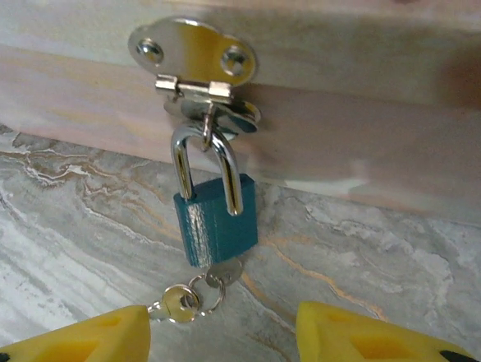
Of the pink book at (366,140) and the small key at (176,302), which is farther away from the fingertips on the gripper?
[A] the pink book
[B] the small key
A
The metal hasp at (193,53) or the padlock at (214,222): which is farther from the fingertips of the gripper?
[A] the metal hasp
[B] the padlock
A
